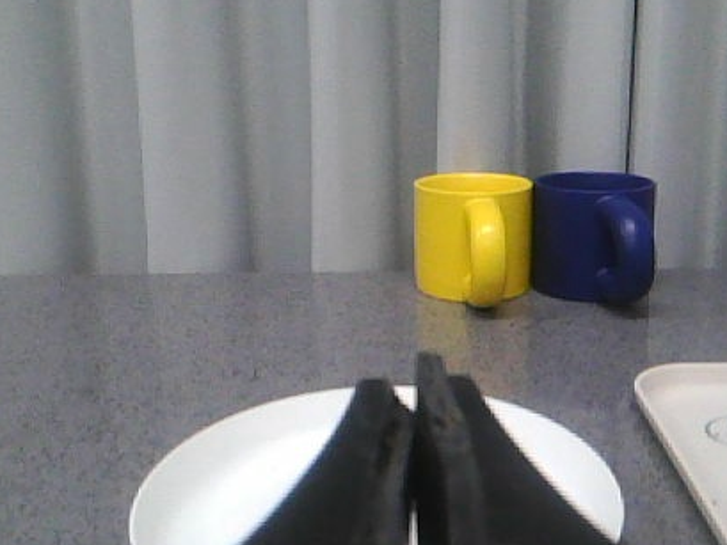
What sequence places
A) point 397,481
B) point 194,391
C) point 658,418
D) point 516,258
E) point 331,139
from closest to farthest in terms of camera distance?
1. point 397,481
2. point 658,418
3. point 194,391
4. point 516,258
5. point 331,139

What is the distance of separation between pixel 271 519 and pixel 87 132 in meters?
0.689

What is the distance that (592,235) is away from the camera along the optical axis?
1.994 ft

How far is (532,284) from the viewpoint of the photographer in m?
0.665

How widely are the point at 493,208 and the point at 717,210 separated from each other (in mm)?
229

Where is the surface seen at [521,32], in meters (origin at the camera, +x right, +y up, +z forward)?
(0.126, 0.191, 0.681)

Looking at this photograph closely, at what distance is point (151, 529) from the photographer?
341mm

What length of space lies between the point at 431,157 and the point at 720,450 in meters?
0.372

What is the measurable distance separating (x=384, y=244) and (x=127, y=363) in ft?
0.858

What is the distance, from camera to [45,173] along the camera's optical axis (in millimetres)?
722

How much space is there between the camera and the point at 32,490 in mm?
397

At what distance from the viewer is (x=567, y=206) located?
24.12 inches

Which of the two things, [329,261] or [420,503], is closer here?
[420,503]

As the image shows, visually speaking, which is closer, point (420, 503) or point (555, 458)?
point (420, 503)

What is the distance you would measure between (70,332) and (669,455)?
0.394 meters

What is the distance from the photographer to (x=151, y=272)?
73.7 centimetres

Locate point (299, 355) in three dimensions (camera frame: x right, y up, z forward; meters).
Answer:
(-0.039, -0.052, 0.545)

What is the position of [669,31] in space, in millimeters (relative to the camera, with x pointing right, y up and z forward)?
(236, 187, 658)

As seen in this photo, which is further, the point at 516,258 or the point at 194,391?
the point at 516,258

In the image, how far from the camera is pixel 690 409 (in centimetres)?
44.6

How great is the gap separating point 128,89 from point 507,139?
1.009ft

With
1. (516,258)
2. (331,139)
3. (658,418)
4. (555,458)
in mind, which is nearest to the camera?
(555,458)

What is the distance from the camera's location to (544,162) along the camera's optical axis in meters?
0.709
